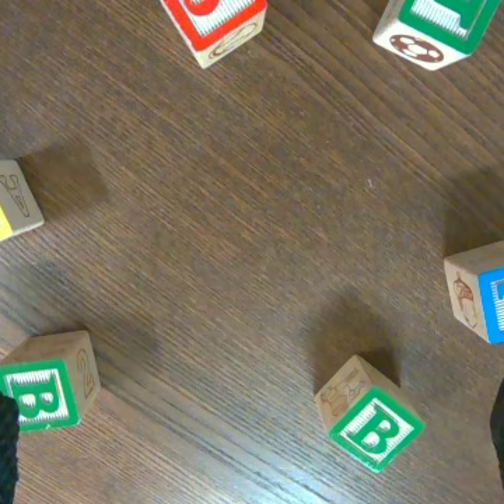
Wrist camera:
**lateral/vertical alignment correction for the red-printed block located at (220, 23)
(A) 0.7 cm left, 7.5 cm down (B) 0.7 cm left, 7.5 cm up**
B

**So is the green-faced block located at (46, 375) left of the fingers, or right of them?
(A) left (B) right**
A

**Is the gripper more to the left than the blue-printed cube located at (503, 284) is?
(A) No (B) Yes**
B

**In gripper-forward terms, how far away is the red-printed block located at (220, 23) from the tips?
(A) 10.4 cm (B) 18.8 cm**
A

**How much distance separates the camera from the green-faced block located at (46, 375)?
(A) 18.2 cm (B) 39.1 cm (C) 84.2 cm**
A

